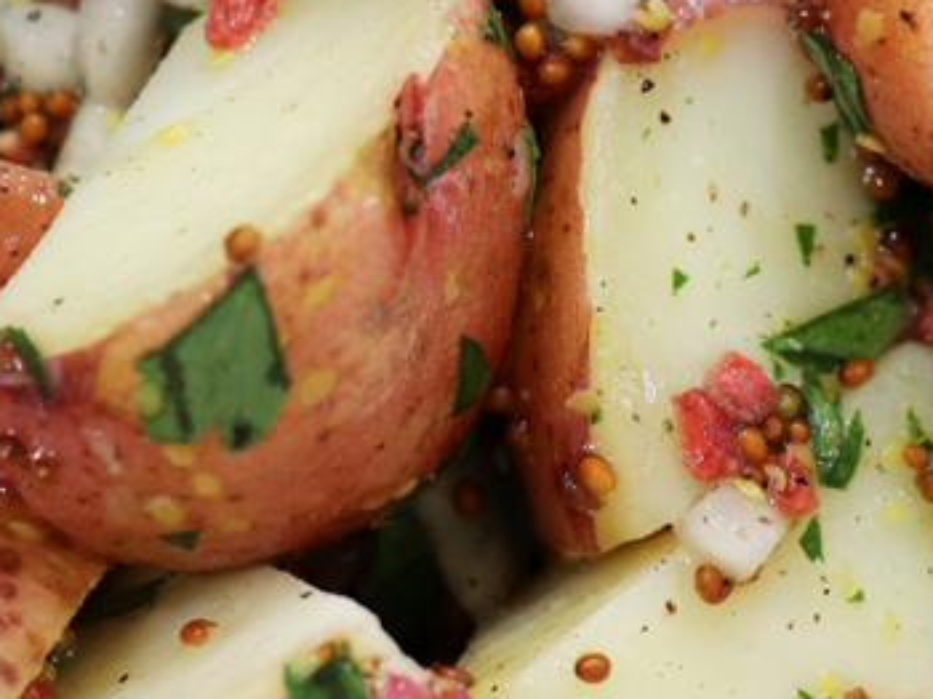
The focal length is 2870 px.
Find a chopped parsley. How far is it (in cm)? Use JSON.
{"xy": [217, 374], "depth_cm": 18.4}
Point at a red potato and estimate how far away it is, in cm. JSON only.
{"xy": [278, 278], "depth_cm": 18.4}
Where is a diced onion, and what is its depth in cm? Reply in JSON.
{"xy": [118, 9], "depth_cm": 21.3}
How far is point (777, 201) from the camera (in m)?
0.207
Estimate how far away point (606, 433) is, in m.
0.196
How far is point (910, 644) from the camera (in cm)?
19.8
